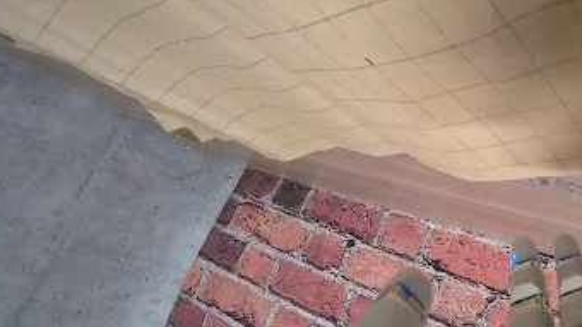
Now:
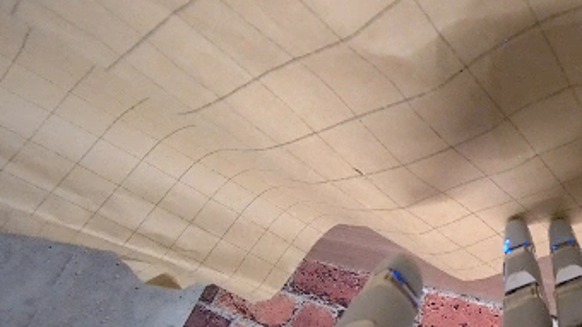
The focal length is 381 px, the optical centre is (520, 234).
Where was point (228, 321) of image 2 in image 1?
[244, 243]
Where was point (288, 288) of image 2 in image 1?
[300, 216]
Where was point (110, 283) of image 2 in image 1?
[131, 200]
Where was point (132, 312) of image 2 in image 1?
[153, 229]
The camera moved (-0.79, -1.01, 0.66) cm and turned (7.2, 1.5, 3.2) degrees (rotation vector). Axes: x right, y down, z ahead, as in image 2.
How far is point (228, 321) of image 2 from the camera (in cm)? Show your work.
Match in image 1: (244, 243)
Lens distortion: small, but non-square pixels can throw off triangulation
Depth ≈ 73.3 cm
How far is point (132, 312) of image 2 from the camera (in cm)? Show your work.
Match in image 1: (153, 229)
Lens distortion: small, but non-square pixels can throw off triangulation
Depth ≈ 75.3 cm
